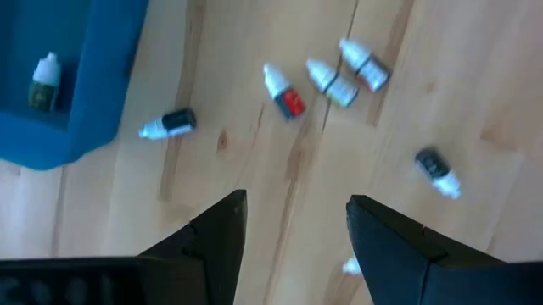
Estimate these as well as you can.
At its longest, the white cap at x=355, y=52 measures roughly 1 in.
The overall length of the tiny bottle at x=340, y=90 works out to 2 in.
